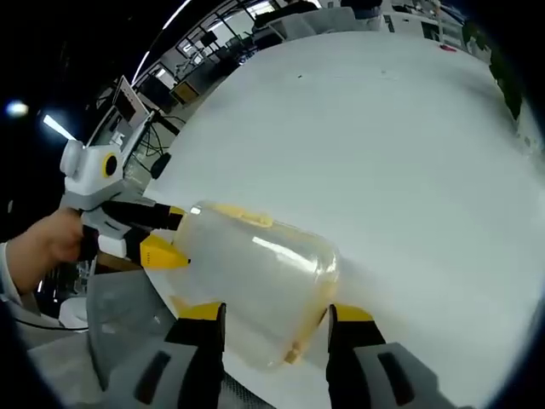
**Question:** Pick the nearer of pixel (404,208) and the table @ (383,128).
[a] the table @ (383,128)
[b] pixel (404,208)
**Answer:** b

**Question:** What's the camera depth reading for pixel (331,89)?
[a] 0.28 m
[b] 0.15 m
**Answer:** a

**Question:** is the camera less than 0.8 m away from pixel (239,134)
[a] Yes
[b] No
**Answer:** a

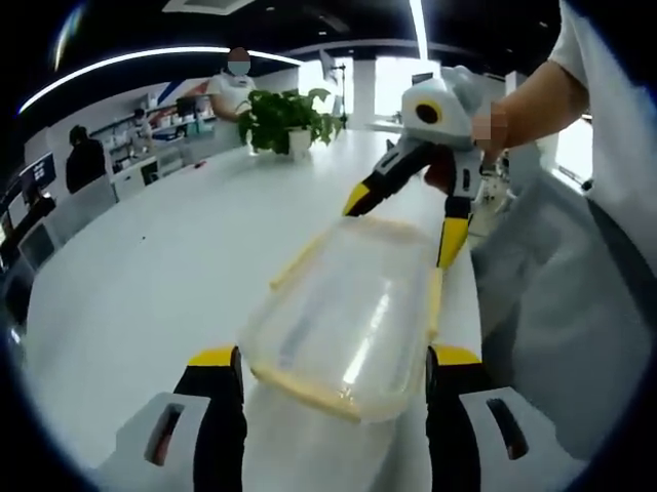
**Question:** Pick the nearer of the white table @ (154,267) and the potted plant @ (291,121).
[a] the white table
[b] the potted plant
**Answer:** a

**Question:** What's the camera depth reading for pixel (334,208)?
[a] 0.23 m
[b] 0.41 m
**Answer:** b

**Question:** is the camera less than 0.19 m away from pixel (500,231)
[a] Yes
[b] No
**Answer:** b

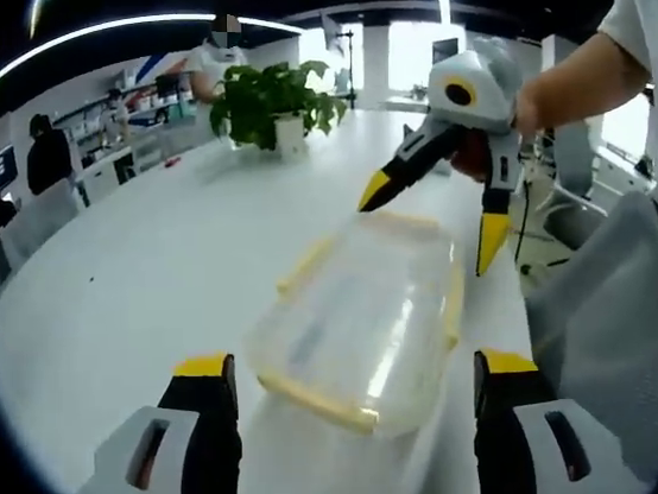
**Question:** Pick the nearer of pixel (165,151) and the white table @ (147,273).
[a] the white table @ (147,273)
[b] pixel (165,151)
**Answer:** a

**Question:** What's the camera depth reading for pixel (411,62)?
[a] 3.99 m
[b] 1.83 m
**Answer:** a

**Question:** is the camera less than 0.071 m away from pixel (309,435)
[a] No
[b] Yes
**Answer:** a

